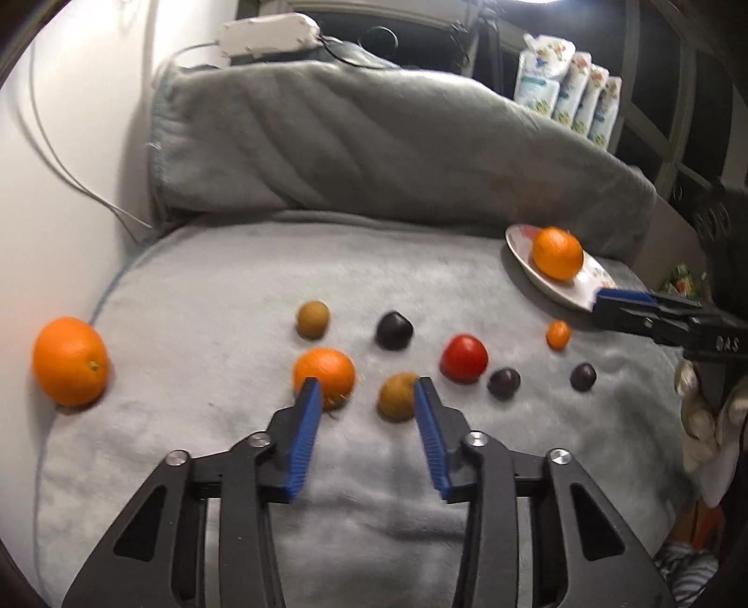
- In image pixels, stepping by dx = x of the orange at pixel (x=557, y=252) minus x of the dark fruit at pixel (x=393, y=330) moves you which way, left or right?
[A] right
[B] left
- A
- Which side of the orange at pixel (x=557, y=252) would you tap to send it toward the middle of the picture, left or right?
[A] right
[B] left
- A
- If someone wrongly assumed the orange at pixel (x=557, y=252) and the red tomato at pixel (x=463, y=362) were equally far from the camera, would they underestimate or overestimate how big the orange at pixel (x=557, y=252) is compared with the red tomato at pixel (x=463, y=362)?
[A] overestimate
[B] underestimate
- B
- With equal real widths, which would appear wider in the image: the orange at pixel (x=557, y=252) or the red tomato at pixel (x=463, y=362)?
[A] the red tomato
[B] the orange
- A
